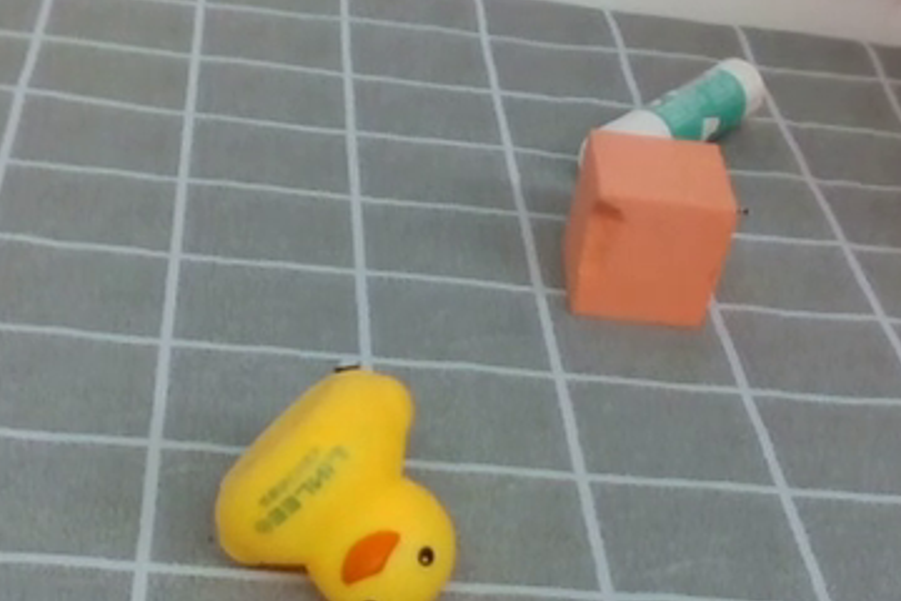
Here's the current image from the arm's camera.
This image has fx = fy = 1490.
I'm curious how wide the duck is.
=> roughly 1.8 in
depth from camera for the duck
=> roughly 11.7 in
